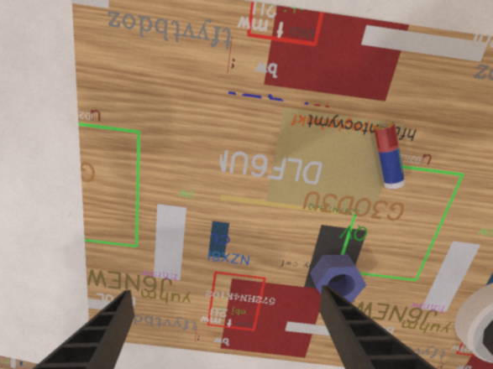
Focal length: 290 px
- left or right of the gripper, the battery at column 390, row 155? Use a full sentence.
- Relative to the end effector, the battery at column 390, row 155 falls on the right.
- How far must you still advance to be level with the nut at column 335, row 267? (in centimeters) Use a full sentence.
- In the gripper's forward direction, the gap from the tips to the nut at column 335, row 267 measures 8.5 cm.
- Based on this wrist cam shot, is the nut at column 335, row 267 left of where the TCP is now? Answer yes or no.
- No
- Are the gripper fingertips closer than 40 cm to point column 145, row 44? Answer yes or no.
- Yes
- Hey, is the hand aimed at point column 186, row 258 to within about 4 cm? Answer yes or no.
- No
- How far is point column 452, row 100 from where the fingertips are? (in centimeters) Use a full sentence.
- The Euclidean distance from the gripper fingertips to point column 452, row 100 is 22.3 cm.
